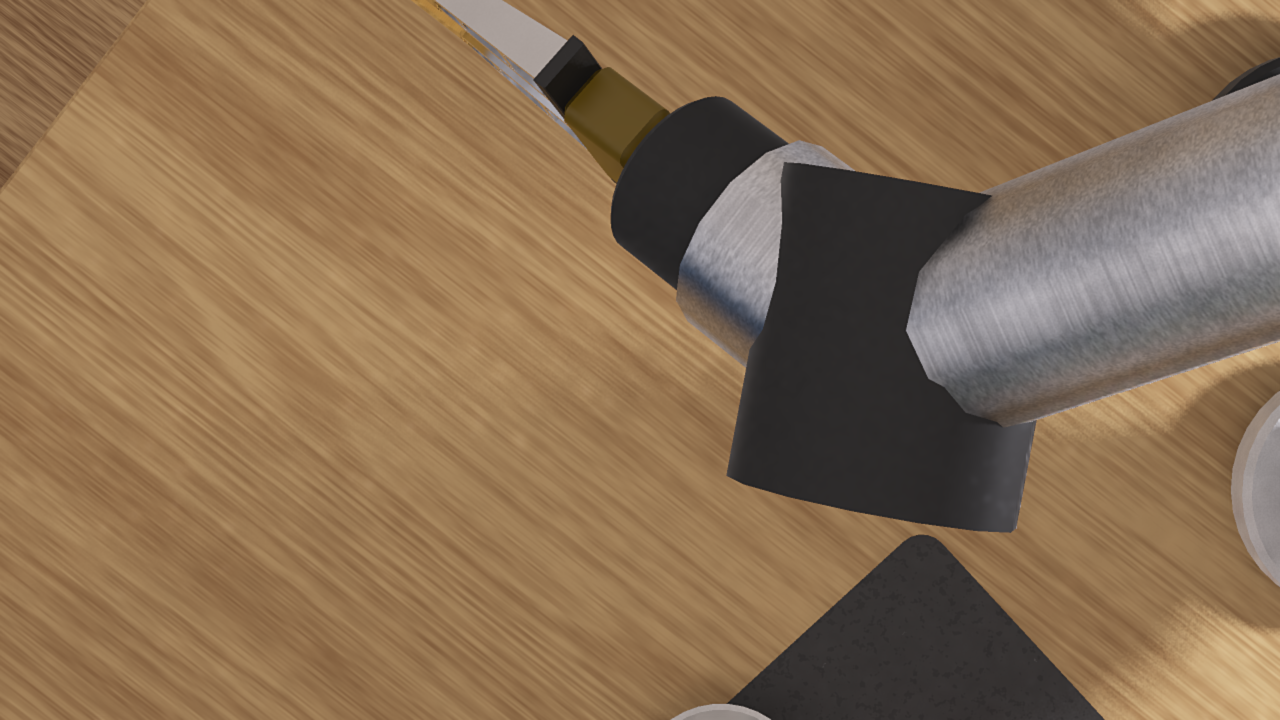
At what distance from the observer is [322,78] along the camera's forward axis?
142.1cm

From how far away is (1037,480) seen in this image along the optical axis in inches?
56.28

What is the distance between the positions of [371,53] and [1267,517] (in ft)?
1.663

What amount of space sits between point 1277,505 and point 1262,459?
0.024 m

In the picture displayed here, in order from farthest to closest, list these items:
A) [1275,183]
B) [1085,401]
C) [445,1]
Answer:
[445,1] > [1085,401] > [1275,183]

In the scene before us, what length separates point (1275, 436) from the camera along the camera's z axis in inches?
54.84

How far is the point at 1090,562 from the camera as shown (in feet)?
4.696

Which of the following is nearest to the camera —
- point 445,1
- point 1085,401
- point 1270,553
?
point 1085,401

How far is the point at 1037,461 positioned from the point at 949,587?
78 millimetres

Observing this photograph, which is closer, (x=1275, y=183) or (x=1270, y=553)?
(x=1275, y=183)

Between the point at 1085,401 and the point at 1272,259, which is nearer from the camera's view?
the point at 1272,259

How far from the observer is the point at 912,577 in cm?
143.1

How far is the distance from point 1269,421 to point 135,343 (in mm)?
573

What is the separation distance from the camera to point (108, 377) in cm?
142.9

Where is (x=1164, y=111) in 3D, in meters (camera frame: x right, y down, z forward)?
(0.266, -0.126, 1.420)

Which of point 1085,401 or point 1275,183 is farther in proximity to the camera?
point 1085,401

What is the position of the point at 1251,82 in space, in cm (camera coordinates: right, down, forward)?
(30.2, -13.7, 138.5)

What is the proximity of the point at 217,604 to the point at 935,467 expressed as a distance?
2.042ft

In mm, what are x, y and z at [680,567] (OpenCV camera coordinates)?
(21, 106, 1432)

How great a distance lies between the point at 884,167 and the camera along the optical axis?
1.422m

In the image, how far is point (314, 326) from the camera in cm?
142.7

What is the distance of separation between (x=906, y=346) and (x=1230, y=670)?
1.964 ft

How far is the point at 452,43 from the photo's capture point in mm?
1420
